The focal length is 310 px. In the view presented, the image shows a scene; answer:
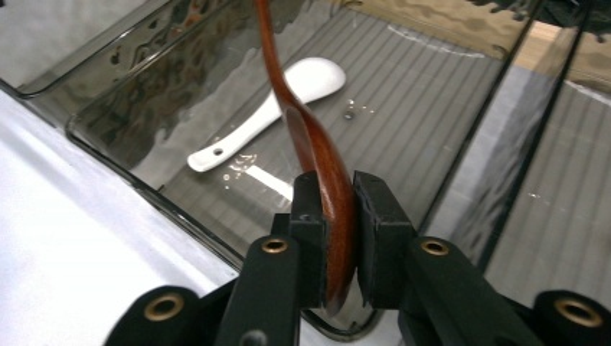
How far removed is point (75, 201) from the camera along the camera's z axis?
0.210m

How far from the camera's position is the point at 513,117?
216 millimetres

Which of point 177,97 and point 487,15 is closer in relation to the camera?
point 177,97

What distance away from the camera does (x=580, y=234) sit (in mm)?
173

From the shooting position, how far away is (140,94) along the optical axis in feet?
0.537

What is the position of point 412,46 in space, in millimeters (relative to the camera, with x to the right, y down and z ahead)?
(90, -105, 260)

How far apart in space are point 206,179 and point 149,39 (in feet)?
0.298

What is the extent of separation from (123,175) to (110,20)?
0.847 feet

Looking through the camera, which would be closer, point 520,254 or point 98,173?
point 520,254

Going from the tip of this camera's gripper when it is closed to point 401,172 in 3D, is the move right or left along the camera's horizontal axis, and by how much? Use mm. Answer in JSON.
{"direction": "right", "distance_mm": 53}

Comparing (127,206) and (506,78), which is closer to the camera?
(127,206)

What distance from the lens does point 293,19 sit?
0.258 metres

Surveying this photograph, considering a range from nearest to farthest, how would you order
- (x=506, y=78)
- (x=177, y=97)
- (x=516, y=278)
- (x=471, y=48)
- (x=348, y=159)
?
(x=516, y=278), (x=177, y=97), (x=348, y=159), (x=506, y=78), (x=471, y=48)

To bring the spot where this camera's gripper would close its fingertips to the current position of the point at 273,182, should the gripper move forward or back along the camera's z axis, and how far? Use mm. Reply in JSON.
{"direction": "forward", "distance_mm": 92}

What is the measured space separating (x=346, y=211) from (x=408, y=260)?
2.3 centimetres

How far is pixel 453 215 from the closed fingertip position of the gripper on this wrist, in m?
0.108

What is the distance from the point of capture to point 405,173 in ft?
0.659

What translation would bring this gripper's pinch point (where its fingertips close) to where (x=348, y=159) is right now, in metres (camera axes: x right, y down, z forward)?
(0.020, -0.016, 0.097)

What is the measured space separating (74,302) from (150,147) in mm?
97

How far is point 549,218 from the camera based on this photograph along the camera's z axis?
0.178 m

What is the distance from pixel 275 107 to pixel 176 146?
0.237 feet

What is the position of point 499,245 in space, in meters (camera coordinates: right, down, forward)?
(0.107, 0.040, 0.172)

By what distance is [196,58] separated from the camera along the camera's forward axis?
0.183 meters

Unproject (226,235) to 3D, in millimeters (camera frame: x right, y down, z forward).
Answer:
(-47, 38, 189)

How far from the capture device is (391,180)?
7.83 inches

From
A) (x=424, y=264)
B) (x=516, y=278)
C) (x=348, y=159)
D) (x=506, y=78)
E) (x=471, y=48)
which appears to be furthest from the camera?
(x=471, y=48)

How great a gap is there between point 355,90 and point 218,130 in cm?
10.7
